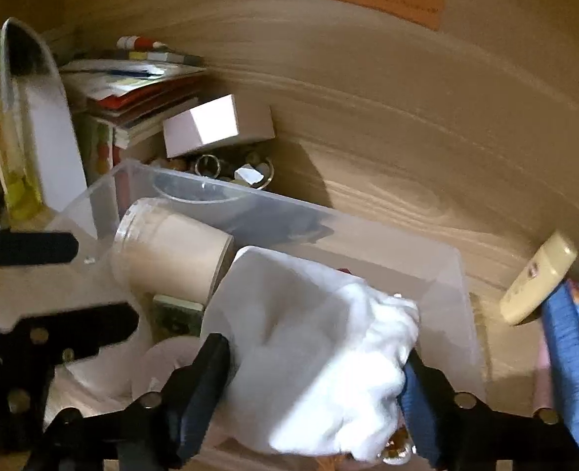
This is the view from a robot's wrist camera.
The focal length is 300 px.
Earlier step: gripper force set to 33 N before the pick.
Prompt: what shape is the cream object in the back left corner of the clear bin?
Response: cylinder

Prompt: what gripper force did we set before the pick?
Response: 33 N

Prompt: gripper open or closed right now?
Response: It's closed on a soft white item.

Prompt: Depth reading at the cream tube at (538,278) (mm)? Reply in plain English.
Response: Maybe 199 mm.

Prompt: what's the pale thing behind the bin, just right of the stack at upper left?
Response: small white box

